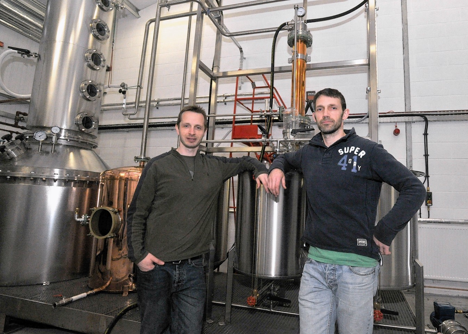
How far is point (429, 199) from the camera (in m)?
2.969
